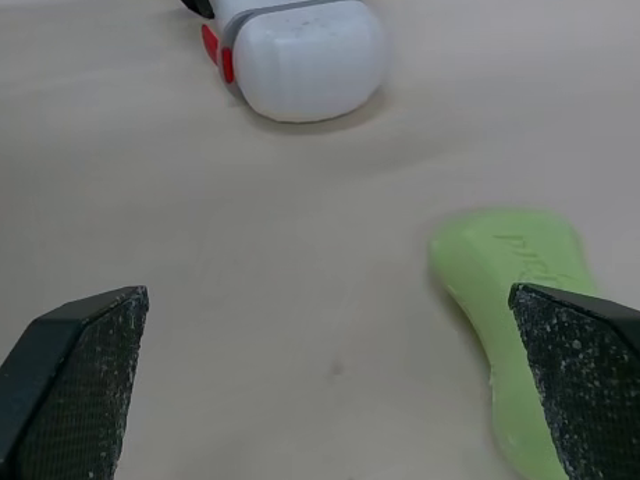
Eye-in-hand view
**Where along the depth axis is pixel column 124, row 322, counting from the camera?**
88 millimetres.

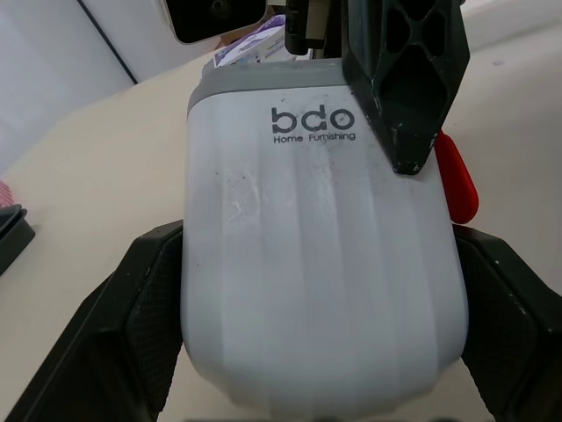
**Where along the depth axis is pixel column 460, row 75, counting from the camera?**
70 millimetres.

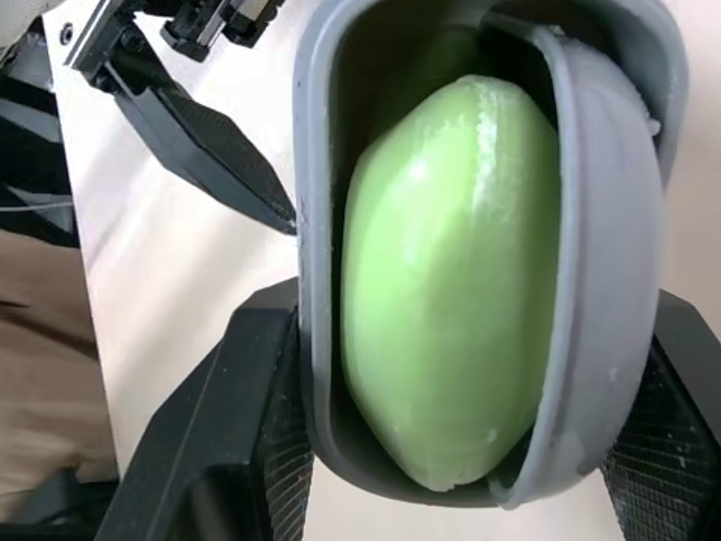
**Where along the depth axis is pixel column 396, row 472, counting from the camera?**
75 millimetres.

